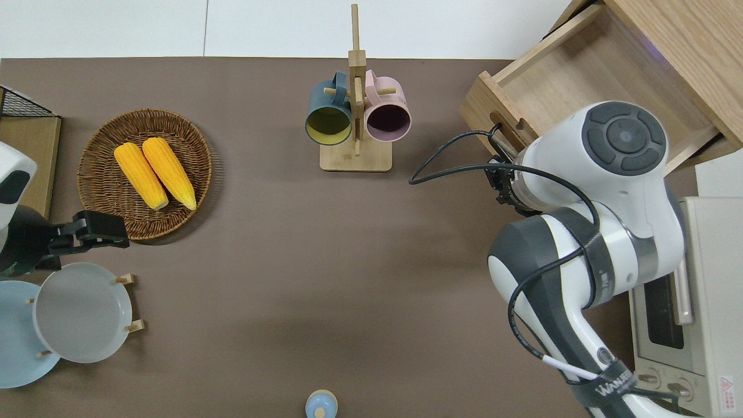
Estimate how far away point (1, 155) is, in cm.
34.2
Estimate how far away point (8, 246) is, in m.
0.362
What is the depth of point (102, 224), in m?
0.447
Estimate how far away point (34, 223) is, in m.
0.392
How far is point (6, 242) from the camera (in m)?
0.363
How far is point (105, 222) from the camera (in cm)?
45.0
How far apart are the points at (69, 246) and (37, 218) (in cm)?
5.6
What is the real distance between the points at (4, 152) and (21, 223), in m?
0.071
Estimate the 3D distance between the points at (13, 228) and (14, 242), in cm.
1.3
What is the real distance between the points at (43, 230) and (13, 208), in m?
0.054
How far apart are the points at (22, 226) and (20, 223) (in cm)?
0.4
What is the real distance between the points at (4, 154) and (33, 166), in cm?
2.1
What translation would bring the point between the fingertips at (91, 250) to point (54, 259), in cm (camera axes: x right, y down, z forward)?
-4.1, 1.1, -0.9
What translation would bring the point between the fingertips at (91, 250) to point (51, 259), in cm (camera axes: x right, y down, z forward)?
-4.0, 1.0, -1.3
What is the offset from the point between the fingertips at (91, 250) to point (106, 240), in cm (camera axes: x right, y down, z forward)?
5.1, -1.7, -4.8
